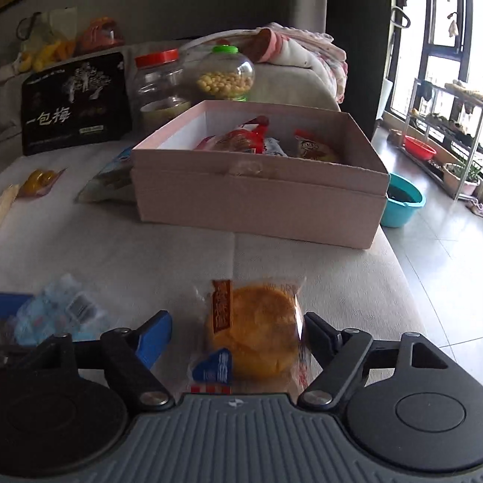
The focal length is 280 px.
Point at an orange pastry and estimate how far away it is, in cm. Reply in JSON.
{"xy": [255, 331], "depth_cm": 12.0}
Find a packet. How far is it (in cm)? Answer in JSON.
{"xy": [58, 316], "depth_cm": 14.8}
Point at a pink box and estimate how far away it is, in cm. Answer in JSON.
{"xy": [259, 201], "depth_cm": 20.3}
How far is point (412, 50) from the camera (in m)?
2.058
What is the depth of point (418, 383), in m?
0.053
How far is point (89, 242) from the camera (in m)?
0.223
